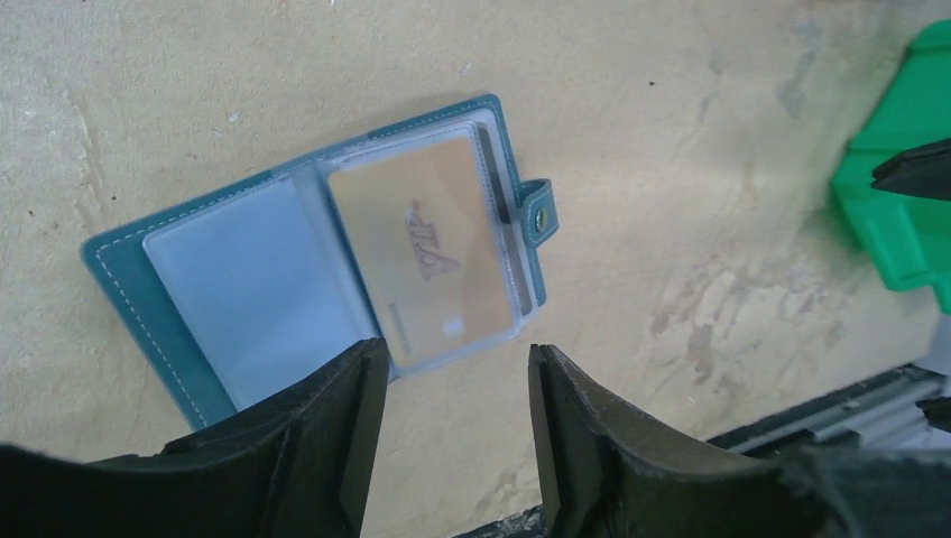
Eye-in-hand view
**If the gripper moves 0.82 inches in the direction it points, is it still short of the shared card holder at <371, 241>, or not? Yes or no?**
Yes

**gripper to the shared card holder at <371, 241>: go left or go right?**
Left

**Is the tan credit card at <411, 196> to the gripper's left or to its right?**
Left

